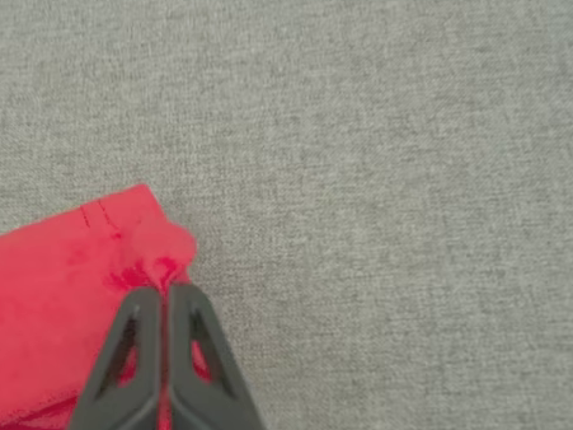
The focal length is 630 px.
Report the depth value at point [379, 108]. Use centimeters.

20.1 centimeters

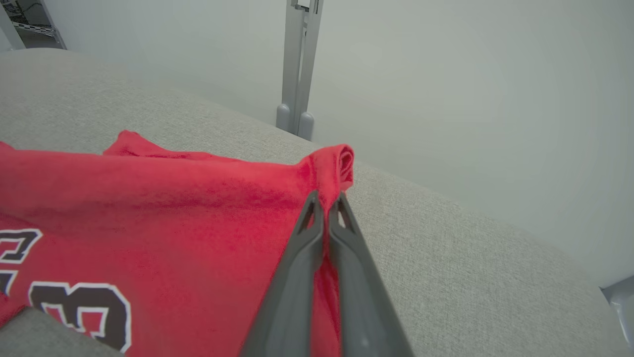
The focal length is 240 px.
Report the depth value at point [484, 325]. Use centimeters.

21.1 centimeters

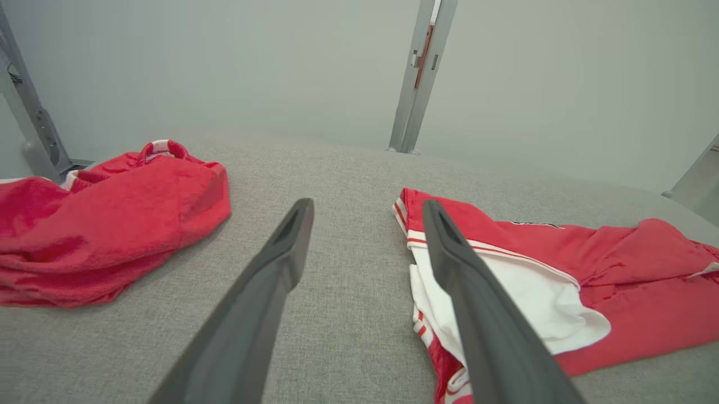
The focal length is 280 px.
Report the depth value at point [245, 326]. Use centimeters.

6.1 centimeters

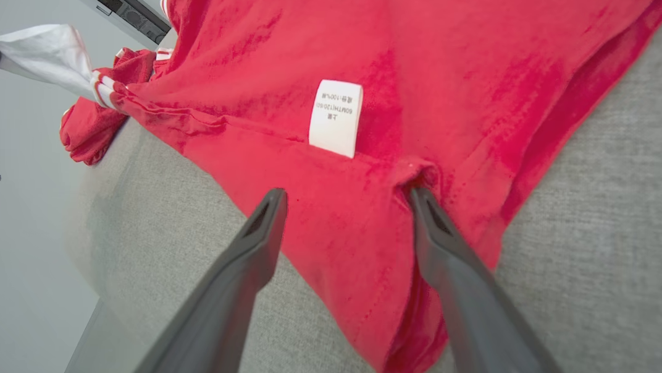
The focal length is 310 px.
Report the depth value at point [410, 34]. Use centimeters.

14.6 centimeters

